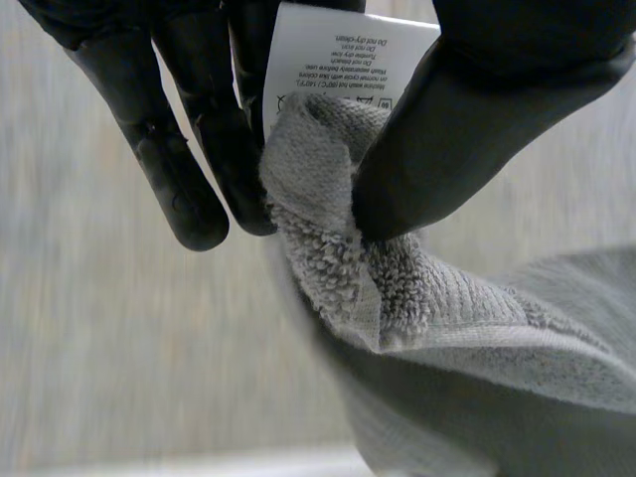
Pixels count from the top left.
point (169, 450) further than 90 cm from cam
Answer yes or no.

No

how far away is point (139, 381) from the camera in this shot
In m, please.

Its depth is about 0.507 m.

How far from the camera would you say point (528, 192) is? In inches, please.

The camera is 25.5 in from point (528, 192).

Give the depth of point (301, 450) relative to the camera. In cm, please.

Depth: 55.7 cm.

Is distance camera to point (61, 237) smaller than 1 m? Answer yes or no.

Yes

